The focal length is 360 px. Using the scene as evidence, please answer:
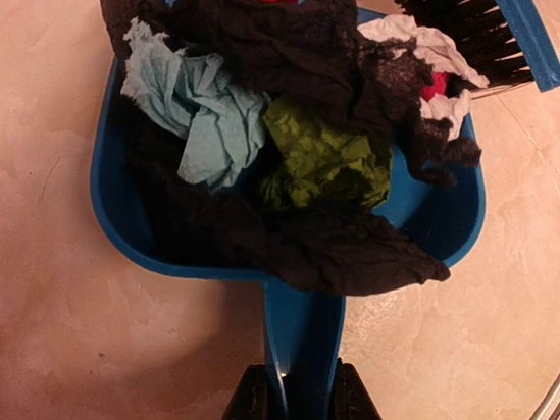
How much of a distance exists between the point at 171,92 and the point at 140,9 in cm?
2.9

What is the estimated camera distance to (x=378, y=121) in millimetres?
79

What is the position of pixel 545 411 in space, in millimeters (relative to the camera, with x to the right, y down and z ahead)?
(127, 99, 122)

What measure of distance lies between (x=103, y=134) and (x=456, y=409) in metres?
0.155

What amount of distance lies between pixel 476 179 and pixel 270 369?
81 millimetres

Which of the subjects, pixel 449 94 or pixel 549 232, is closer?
pixel 449 94

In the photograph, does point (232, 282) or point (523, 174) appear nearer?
point (232, 282)

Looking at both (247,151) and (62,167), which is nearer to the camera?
(247,151)

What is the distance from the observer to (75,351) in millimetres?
99

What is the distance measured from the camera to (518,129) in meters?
0.140

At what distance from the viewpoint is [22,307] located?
0.098 m

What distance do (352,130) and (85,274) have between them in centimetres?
9.1

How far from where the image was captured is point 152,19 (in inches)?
3.15

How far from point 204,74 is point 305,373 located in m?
0.074

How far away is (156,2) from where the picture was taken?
3.24 inches

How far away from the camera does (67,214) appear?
0.344ft

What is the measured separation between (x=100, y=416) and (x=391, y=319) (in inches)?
4.13

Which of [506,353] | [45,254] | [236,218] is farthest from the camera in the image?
[506,353]

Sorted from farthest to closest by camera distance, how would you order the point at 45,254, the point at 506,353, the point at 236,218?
the point at 506,353
the point at 45,254
the point at 236,218

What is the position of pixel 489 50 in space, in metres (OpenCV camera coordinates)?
(0.072, -0.055, 0.102)

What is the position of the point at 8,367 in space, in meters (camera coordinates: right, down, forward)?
(-0.095, 0.055, 0.093)

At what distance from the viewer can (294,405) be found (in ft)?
0.261

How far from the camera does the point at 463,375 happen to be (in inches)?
4.64
